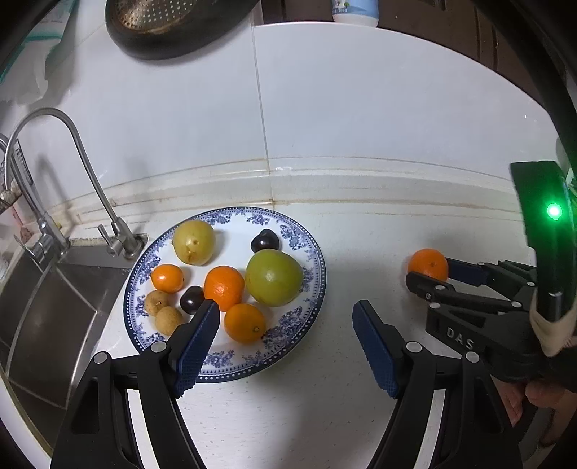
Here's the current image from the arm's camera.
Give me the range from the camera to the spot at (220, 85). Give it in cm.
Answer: About 21.0 centimeters
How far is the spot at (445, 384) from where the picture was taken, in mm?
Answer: About 55 millimeters
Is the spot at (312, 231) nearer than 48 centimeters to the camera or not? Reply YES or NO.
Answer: YES
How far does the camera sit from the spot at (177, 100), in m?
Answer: About 0.219 meters
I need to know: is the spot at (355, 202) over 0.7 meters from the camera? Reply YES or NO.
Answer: NO
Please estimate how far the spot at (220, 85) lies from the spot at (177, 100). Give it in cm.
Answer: About 6.3 centimeters
